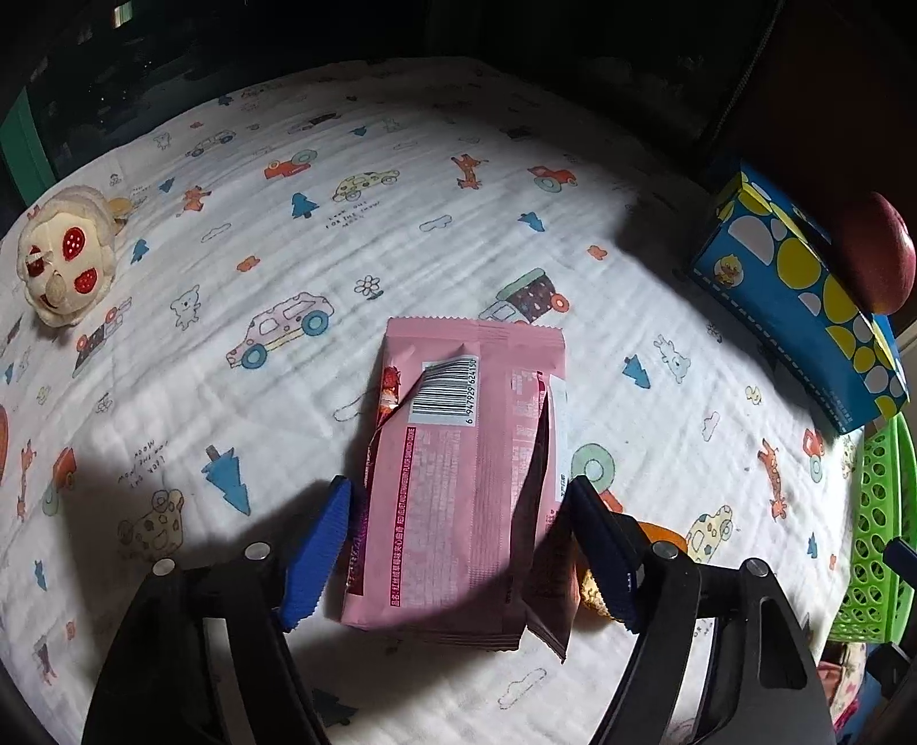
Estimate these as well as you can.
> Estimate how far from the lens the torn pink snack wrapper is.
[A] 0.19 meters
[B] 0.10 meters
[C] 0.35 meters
B
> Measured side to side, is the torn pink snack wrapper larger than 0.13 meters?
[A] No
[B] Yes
A
